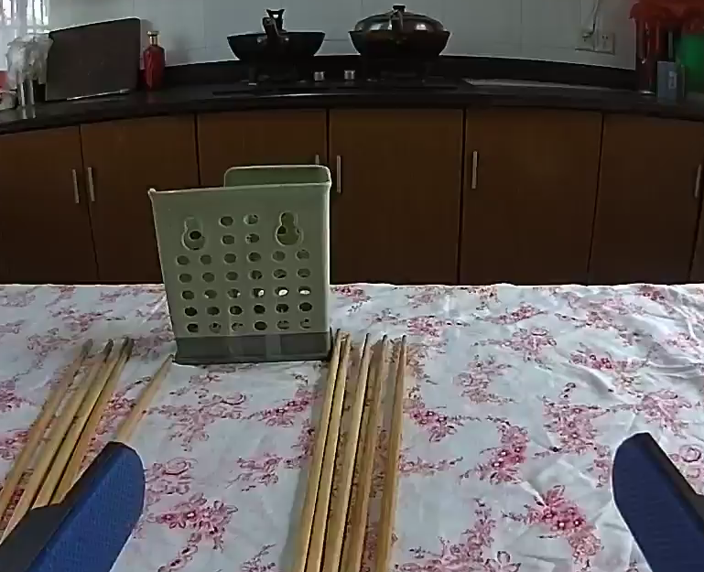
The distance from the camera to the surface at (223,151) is 1559 mm.
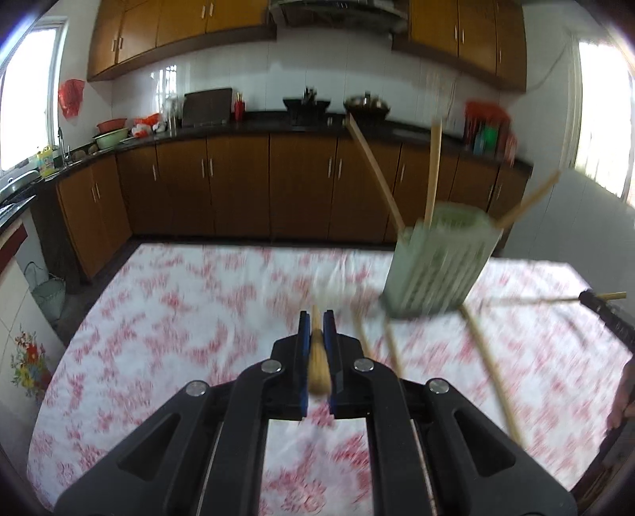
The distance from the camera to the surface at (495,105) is 1370 mm.
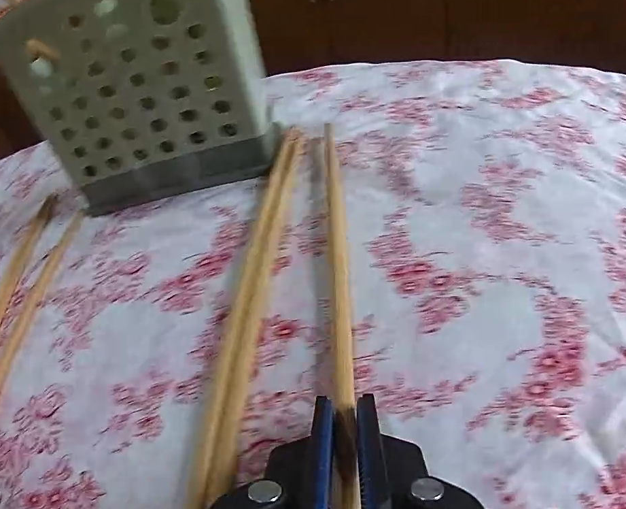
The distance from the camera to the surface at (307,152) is 240 mm.
